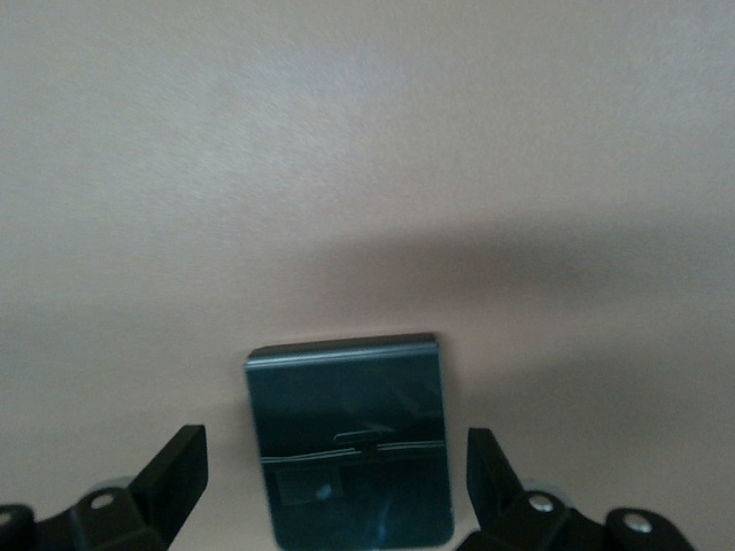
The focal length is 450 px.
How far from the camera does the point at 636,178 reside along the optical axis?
16.2 centimetres

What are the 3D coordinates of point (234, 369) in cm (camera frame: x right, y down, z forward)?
(-5.5, 3.8, 18.2)

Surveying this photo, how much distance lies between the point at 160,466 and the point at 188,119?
12.1 cm

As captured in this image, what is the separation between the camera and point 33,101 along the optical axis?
169 millimetres

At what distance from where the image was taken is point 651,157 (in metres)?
0.16

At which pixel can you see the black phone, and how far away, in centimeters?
(350, 441), 16.7 centimeters

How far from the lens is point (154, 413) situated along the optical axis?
0.614ft

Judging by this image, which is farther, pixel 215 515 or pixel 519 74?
pixel 215 515

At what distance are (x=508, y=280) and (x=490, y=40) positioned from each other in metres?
0.09

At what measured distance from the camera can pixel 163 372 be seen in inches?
7.24

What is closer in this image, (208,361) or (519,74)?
(519,74)

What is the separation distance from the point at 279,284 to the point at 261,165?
0.05 m

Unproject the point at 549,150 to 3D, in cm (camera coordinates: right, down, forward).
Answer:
(6.6, -4.6, 16.2)

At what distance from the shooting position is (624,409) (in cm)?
17.6

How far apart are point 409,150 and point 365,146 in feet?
0.05

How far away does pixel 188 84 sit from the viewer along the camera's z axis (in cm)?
16.5

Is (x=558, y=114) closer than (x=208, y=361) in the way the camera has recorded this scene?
Yes

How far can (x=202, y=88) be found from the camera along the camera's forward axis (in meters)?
0.17
